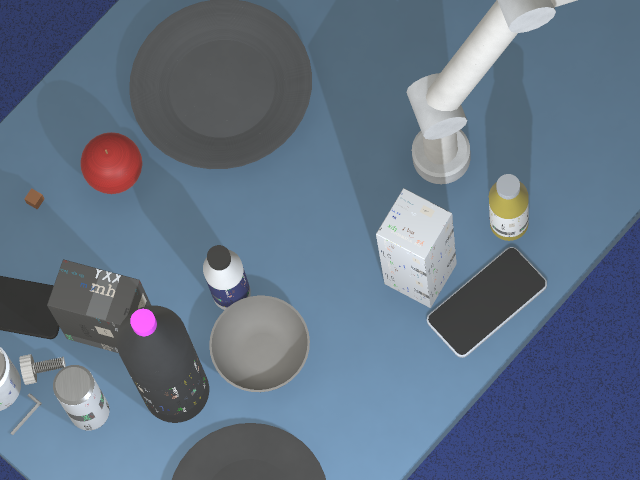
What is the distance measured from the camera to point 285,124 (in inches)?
138.69

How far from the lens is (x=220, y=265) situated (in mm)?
3320

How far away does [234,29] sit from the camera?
11.754ft

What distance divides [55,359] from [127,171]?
0.27 metres

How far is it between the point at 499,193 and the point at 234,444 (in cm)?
47.4

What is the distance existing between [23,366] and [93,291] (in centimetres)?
17.0

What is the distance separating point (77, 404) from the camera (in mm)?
3299

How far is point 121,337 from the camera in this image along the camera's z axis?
10.489ft

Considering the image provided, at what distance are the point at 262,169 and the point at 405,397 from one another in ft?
1.23

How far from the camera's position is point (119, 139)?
3.48 m

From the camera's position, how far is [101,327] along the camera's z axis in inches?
131.80

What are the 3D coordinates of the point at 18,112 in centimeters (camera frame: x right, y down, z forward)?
(-41.3, -17.5, 357.7)

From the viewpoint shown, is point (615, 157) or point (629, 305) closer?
point (615, 157)

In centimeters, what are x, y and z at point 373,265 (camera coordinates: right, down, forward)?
(7.1, 3.4, 346.5)

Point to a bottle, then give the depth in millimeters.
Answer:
(225, 276), 3346 millimeters

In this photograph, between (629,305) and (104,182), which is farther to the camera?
(629,305)

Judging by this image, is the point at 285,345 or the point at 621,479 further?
the point at 621,479

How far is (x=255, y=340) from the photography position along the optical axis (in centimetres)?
344.0
